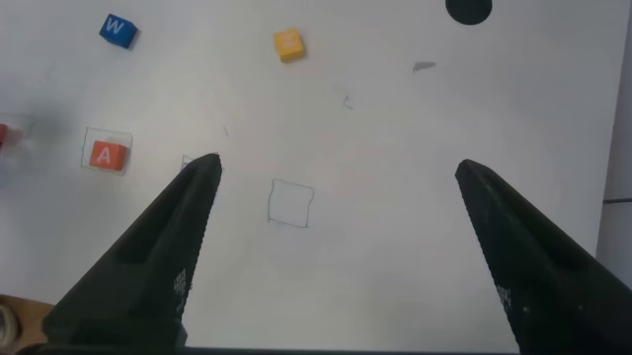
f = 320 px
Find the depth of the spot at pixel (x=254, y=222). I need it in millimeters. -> 373 millimeters
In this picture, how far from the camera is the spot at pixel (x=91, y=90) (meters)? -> 0.387 meters
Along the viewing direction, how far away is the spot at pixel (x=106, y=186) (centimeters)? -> 37.5 centimeters
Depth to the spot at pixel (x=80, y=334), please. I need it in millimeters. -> 66 millimeters
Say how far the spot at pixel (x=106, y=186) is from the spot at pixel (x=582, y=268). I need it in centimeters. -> 43.0 centimeters
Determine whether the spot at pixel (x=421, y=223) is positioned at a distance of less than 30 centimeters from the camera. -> No
